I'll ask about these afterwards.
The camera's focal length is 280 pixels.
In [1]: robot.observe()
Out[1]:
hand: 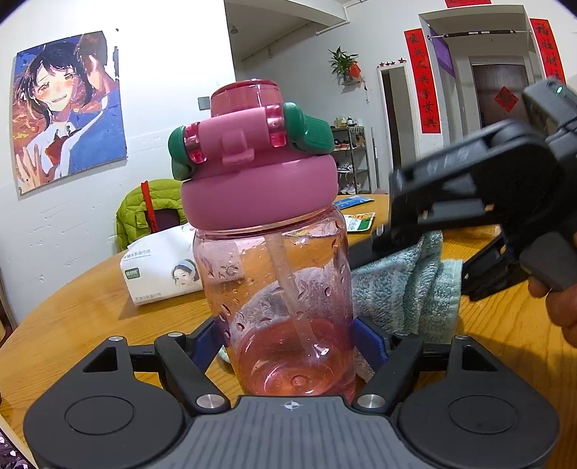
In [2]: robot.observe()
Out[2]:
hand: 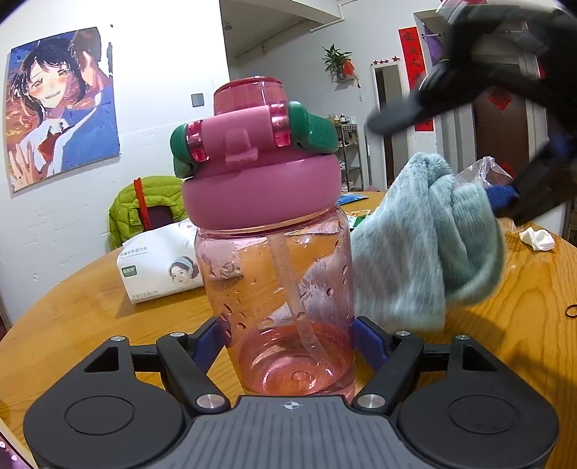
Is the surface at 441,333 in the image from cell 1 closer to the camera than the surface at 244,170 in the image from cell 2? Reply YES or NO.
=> NO.
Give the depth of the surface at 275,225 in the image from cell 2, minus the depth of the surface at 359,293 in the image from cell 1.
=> -58 millimetres.
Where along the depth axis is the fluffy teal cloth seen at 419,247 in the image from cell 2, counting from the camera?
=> 143 millimetres.
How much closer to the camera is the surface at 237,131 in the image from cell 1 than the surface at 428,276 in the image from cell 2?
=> 48 millimetres.
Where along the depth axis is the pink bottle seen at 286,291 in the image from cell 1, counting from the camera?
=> 106 millimetres.
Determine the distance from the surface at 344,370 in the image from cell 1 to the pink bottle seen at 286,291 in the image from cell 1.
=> 56 millimetres.
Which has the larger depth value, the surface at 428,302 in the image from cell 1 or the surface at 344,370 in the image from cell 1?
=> The surface at 428,302 in the image from cell 1.
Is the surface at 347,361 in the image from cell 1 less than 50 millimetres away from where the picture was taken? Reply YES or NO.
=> NO.
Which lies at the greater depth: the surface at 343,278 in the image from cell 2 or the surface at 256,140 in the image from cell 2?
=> The surface at 343,278 in the image from cell 2.
